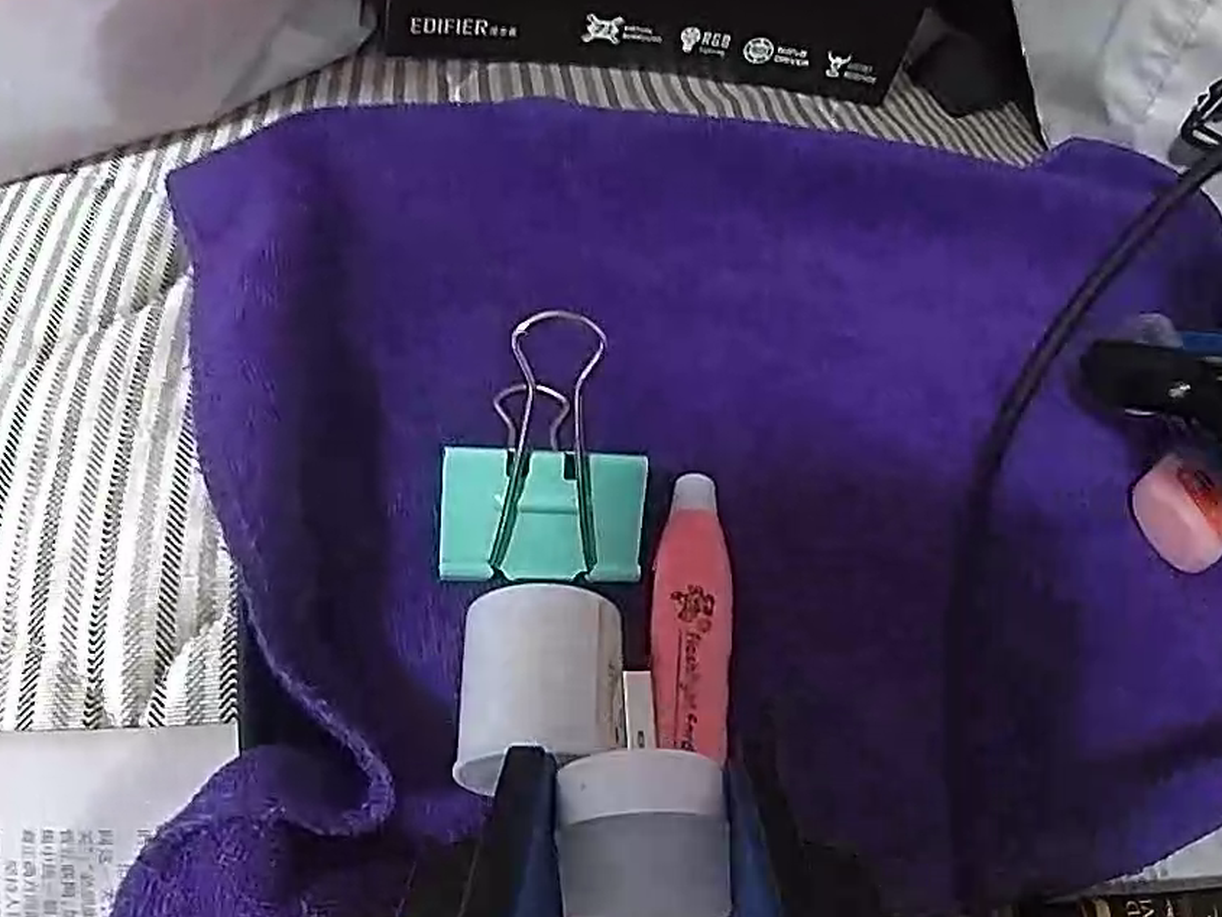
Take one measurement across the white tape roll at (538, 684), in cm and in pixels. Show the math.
Actual span ≈ 2.8 cm
Edge pixels: (458, 687), (623, 692)
Apparent span = √((623 − 458)² + (692 − 687)²) = 165 px
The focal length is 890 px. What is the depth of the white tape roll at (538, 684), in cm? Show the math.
Distance from the camera = focal length × actual span ÷ apparent span = 890 × 2.8 ÷ 165 = 15.1 cm
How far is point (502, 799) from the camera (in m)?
0.10
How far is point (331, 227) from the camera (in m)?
0.20
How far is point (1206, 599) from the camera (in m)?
0.22
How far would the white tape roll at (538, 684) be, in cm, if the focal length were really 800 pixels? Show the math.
Distance from the camera = focal length × actual span ÷ apparent span = 800 × 2.8 ÷ 165 = 13.6 cm
